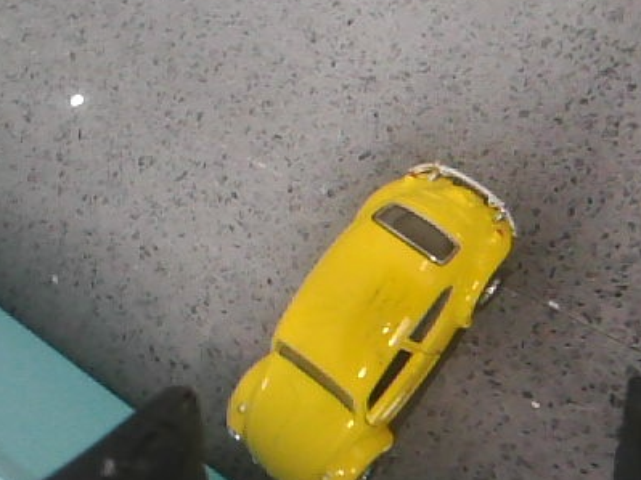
Q1. Determine whether the yellow beetle is narrower than 0.03 m.
A1. no

